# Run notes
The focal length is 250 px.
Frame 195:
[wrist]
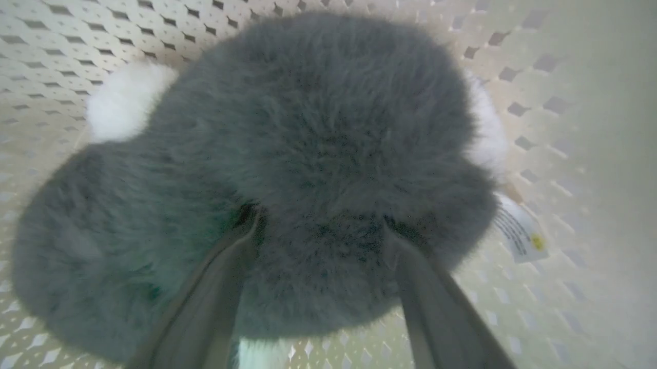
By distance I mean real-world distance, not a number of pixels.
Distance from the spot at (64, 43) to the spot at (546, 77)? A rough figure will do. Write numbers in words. eleven inches
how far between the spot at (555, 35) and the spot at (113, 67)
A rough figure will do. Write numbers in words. ten inches
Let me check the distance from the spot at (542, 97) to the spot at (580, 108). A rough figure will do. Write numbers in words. one inch
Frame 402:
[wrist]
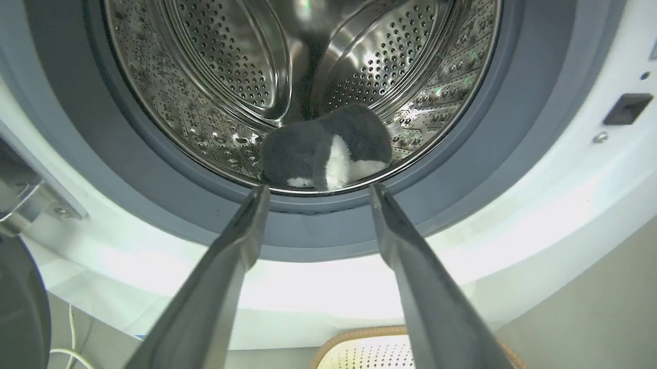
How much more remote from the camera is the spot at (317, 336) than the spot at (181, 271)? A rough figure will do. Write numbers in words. four inches
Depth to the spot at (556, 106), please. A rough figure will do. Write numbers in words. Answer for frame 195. six inches
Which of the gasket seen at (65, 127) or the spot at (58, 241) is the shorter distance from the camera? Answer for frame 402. the gasket seen at (65, 127)
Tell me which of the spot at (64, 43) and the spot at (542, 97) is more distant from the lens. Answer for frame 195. the spot at (542, 97)
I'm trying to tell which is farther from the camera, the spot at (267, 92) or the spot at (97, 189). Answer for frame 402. the spot at (267, 92)
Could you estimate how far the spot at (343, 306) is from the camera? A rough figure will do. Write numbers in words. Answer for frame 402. twelve inches
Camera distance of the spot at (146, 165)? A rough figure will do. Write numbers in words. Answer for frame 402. eight inches
